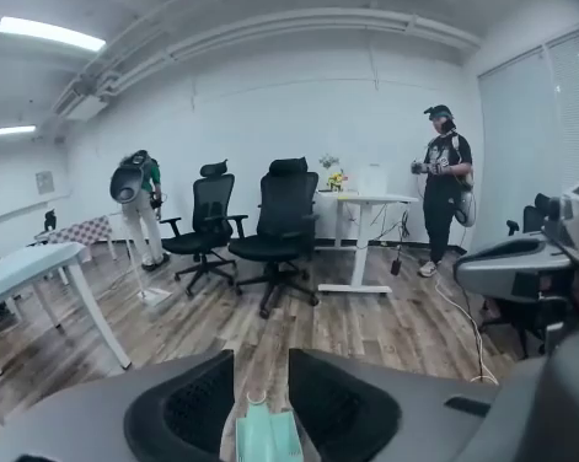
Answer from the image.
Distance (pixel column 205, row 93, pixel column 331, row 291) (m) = 3.1
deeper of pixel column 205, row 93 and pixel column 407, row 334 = pixel column 205, row 93
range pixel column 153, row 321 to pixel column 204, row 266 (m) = 0.7
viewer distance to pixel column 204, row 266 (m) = 1.6
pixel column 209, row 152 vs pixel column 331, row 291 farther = pixel column 209, row 152
